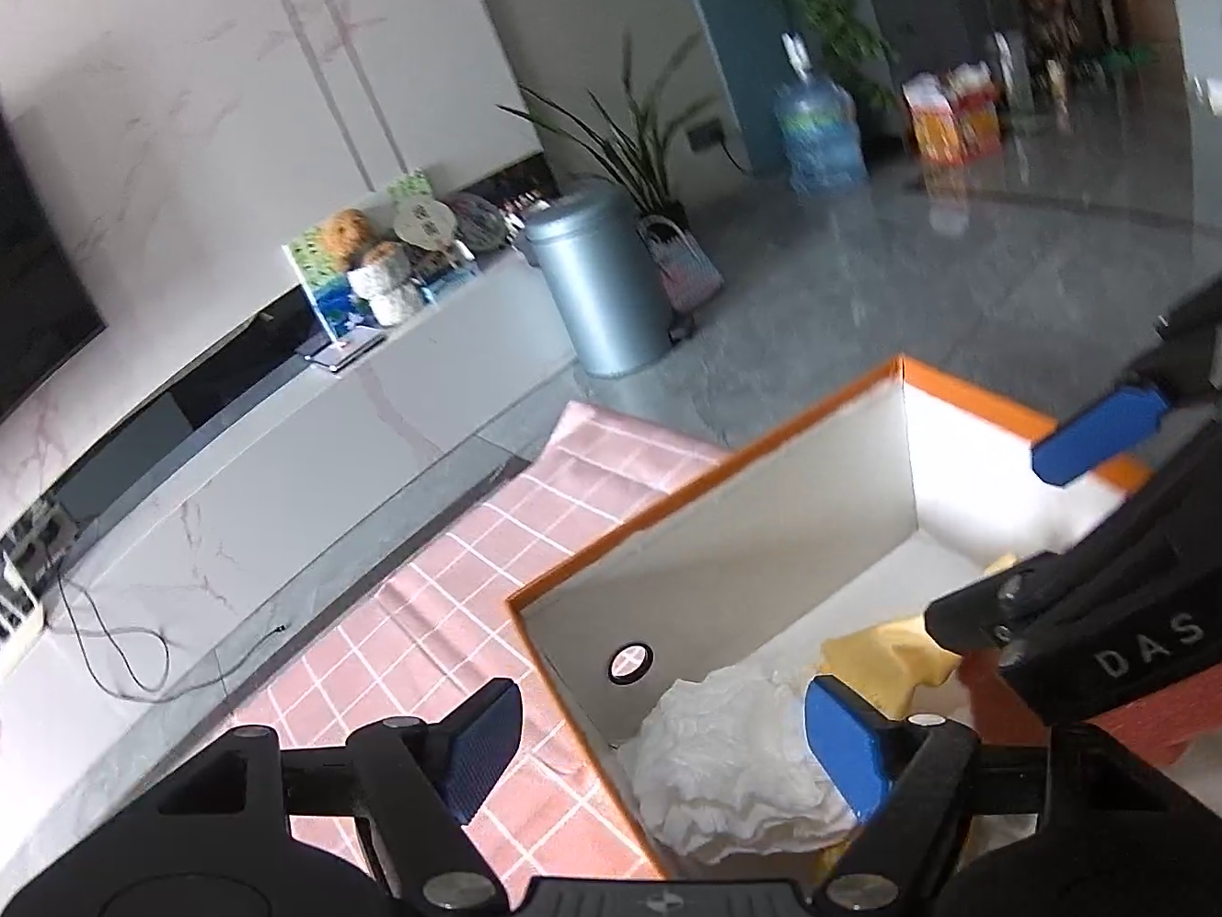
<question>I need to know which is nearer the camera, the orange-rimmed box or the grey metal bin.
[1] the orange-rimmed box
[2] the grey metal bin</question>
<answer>[1]</answer>
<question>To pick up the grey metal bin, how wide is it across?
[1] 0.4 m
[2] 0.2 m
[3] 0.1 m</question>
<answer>[2]</answer>
